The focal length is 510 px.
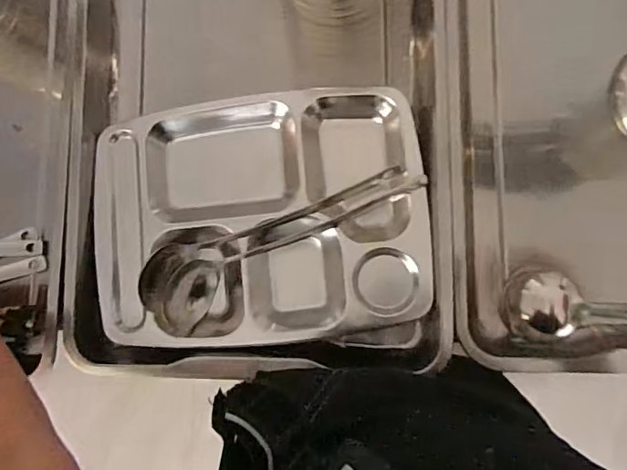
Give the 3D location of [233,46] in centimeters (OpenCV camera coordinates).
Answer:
(-9.7, -22.8, 60.2)

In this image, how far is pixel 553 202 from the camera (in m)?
0.691

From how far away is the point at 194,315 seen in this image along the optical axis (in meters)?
0.524

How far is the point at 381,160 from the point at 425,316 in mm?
168

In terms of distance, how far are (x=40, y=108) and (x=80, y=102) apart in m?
0.086

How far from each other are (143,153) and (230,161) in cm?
9.5

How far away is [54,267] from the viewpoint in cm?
53.0

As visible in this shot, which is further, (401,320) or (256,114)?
(256,114)

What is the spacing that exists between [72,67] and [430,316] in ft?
1.522

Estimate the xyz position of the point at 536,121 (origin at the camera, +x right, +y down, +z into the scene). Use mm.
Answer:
(293, -150, 674)

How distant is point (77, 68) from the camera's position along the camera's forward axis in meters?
0.545

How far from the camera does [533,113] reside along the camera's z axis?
0.672 m

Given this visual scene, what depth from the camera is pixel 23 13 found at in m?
0.585

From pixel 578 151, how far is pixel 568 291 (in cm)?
26.1

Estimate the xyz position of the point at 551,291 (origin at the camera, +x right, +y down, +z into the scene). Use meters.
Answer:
(0.229, 0.054, 0.499)

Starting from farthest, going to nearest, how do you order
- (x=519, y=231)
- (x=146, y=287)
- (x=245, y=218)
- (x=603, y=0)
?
(x=519, y=231)
(x=603, y=0)
(x=245, y=218)
(x=146, y=287)

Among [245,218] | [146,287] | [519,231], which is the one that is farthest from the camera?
[519,231]

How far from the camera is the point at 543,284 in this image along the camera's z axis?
1.668ft

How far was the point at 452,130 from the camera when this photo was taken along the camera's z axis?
0.501 m

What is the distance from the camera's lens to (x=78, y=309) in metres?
0.538

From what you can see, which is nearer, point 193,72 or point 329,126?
point 329,126

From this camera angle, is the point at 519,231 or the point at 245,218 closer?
the point at 245,218

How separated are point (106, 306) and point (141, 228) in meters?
0.092
